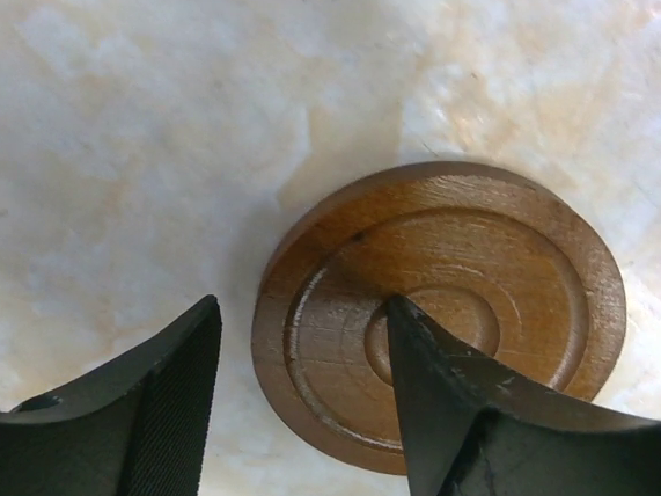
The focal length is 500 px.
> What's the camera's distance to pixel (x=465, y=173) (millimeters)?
134 mm
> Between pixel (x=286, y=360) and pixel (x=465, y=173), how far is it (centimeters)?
7.8 cm
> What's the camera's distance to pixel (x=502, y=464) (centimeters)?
6.6 cm
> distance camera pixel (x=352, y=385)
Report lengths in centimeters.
16.2 cm
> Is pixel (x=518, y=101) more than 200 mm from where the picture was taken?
nope
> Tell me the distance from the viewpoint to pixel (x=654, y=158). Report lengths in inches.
5.4 in
